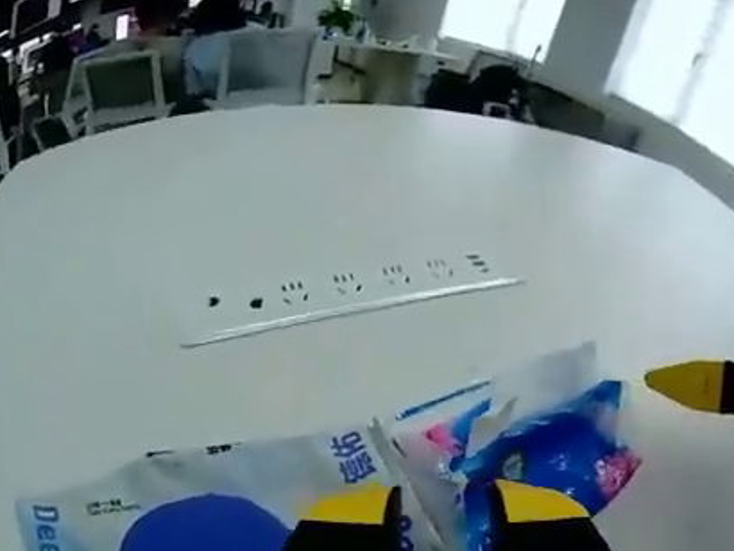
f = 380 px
The white table at x=179, y=228 is it farther from camera than the spot at x=441, y=176? Reply YES or NO.
NO

How far from the camera would you say the spot at x=650, y=101 is? [metres] Round it. Leave out the unit.
1.77

Seen from the camera, which is farther off, the spot at x=715, y=263 or the spot at x=260, y=190?
spot at x=715, y=263

